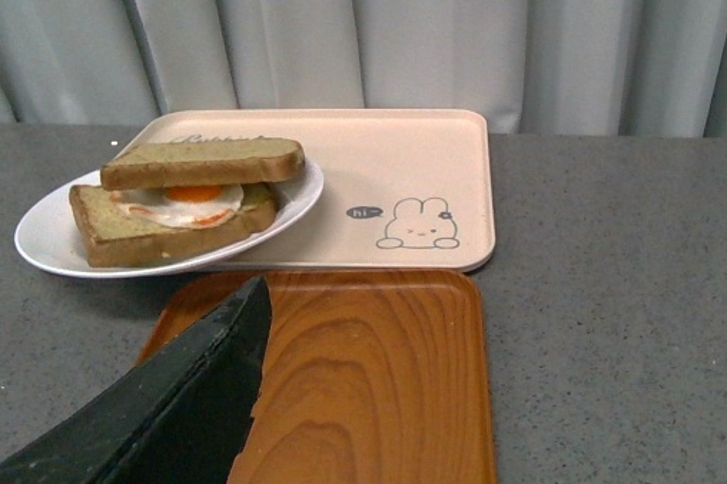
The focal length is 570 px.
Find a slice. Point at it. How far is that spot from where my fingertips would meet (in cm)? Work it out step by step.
Where the fingertips would meet: at (492, 289), depth ≈ 10.0 cm
Slice: at (152, 165), depth ≈ 42.3 cm
Forward = object depth − fingertip depth = 42.3 − 10.0 = 32.3 cm
Right of the fingertips ≈ -22.8 cm
Down from the fingertips ≈ -1.9 cm
Total distance = √(forward² + right² + down²) = √(32.3² + (-22.8)² + (-1.9)²) = 39.6 cm
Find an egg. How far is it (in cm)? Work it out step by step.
Position in the image: (183, 205)
Edges: (119, 210), (240, 205)
Apparent span = √((240 − 119)² + (210 − 205)²) = 121 px
Physical span ≈ 8.8 cm
Distance = focal length × physical span ÷ apparent span = 570 × 8.8 ÷ 121 = 41.5 cm
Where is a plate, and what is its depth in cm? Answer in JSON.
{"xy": [47, 239], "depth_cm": 43.2}
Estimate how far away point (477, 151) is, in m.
0.600
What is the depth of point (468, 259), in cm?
45.3
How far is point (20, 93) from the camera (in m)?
0.673
